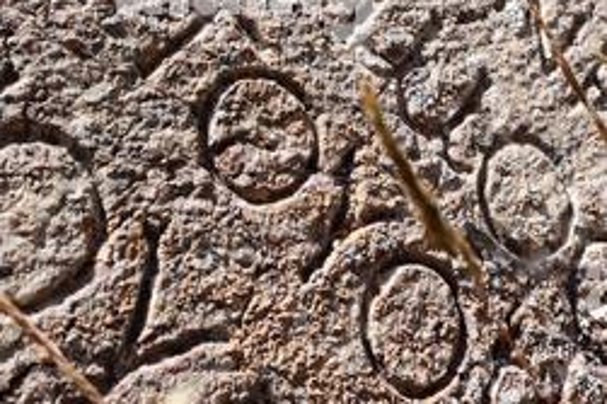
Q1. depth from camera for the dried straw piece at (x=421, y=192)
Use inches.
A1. 24.4in.

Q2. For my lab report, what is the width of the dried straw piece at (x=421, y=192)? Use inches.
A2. 0.3in.

